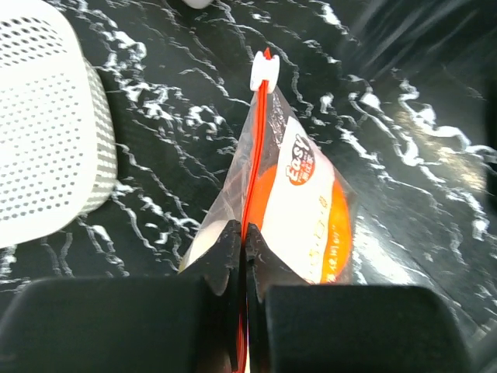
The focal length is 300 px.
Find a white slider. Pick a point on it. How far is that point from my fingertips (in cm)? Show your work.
Where the fingertips would meet: at (245, 228), depth ~ 14.9 cm
White slider: at (265, 68), depth ~ 12.6 cm
Ahead = object depth - fingertip depth = 12.6 - 14.9 = -2.3 cm
Right of the fingertips ~ 0.8 cm
Down from the fingertips ~ -7.0 cm
Distance = sqrt(ahead**2 + right**2 + down**2) = sqrt((-2.3)**2 + 0.8**2 + (-7.0)**2) = 7.4 cm
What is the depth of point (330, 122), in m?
0.339
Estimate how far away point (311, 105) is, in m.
0.342
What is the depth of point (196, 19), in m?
0.364
